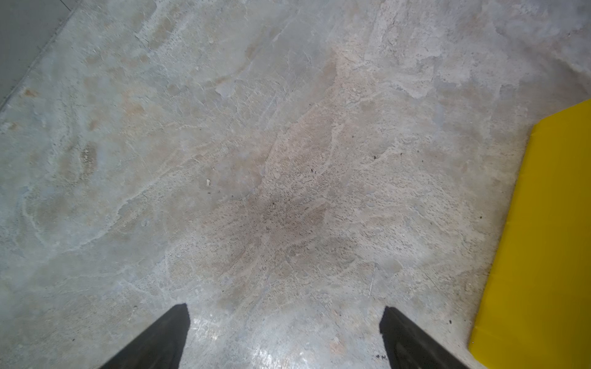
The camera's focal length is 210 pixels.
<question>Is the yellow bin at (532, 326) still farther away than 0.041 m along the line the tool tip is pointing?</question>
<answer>no</answer>
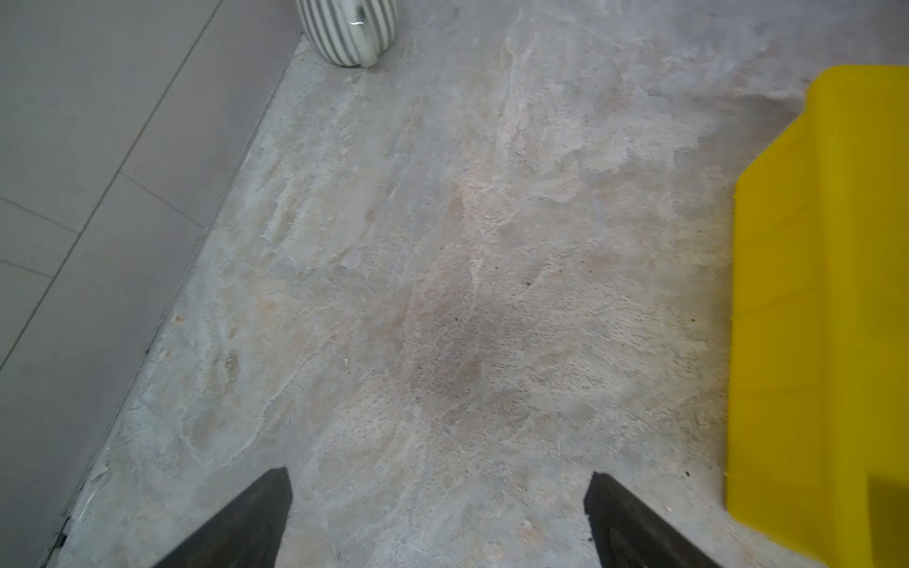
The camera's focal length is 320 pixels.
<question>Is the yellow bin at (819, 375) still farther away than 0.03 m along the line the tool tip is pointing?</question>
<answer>yes</answer>
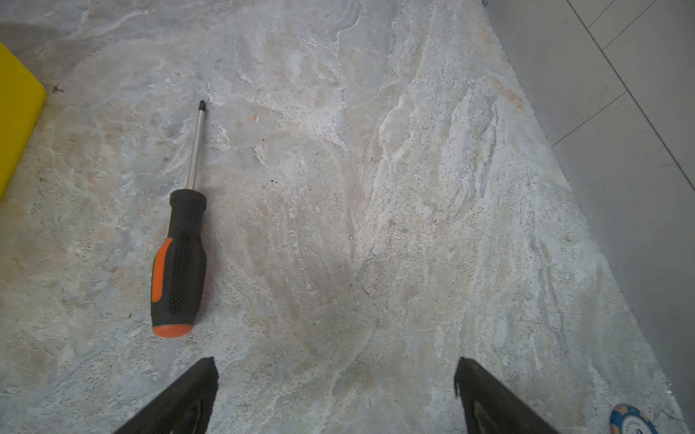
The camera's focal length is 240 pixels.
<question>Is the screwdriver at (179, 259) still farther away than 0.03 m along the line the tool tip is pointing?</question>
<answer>yes</answer>
